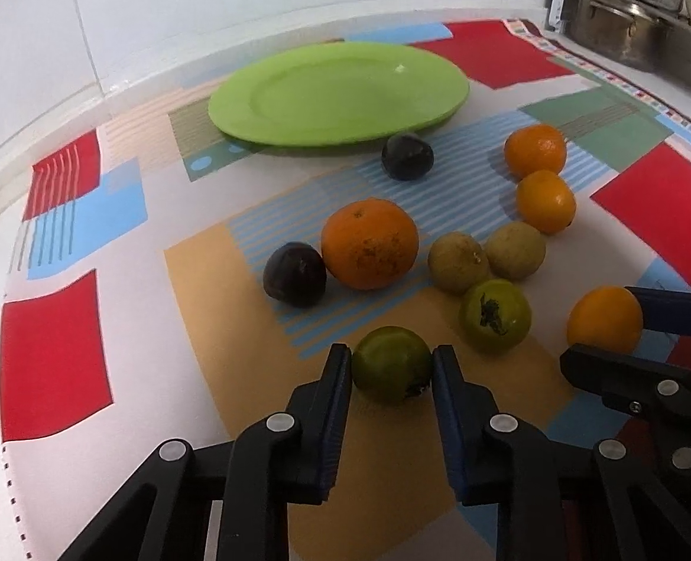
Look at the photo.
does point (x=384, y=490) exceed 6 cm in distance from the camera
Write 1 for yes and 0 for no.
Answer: 1
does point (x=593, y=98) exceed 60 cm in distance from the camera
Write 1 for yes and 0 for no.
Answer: 0
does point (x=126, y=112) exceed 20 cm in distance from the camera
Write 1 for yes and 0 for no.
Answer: 1
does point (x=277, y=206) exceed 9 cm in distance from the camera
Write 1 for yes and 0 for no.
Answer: 1
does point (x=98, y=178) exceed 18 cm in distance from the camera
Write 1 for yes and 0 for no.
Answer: 1
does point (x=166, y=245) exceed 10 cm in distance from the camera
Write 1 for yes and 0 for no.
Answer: 1
